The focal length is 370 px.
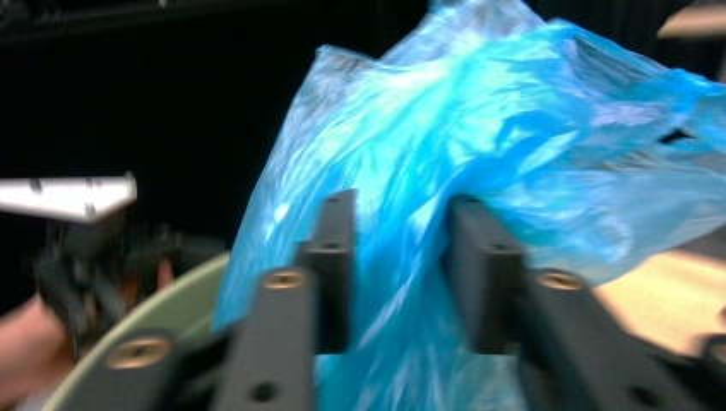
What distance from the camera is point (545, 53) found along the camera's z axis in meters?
0.145

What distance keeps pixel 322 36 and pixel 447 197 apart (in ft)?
4.355

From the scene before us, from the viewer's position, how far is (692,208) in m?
0.126

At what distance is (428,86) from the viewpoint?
161 millimetres

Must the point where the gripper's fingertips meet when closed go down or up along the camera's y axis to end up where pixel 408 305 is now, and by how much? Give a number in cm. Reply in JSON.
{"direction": "down", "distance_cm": 2.3}

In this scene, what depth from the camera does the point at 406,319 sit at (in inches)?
4.40

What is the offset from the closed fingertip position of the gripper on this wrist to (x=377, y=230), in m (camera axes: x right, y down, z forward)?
(-0.004, 0.001, 0.006)

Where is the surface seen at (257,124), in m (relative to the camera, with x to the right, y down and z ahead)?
(-0.341, -0.264, 1.212)

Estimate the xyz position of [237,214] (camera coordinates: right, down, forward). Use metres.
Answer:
(-0.421, 0.033, 1.252)

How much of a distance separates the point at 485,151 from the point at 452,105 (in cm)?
3.5

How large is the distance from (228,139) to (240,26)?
0.333 metres

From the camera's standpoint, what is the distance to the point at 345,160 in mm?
162

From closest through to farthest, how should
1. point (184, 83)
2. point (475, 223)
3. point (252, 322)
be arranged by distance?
point (252, 322) → point (475, 223) → point (184, 83)

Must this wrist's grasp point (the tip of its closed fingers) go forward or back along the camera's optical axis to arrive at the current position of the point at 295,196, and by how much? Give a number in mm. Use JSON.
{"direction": "forward", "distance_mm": 55}

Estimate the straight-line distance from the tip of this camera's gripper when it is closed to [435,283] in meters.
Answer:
0.023

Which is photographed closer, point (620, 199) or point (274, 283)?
point (274, 283)

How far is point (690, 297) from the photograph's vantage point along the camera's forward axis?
0.398 meters

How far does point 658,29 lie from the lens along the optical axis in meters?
1.079

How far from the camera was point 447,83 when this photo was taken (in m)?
0.154

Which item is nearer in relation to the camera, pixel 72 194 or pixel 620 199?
pixel 620 199

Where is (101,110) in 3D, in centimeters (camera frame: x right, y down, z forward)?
(-63.9, -23.3, 90.7)

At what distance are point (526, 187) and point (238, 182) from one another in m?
1.194

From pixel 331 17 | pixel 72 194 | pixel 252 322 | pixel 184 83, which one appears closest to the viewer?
pixel 252 322

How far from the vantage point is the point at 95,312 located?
255 mm

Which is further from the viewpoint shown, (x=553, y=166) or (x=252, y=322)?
(x=553, y=166)

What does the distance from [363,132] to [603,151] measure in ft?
0.305

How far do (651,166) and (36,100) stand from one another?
3.598 feet
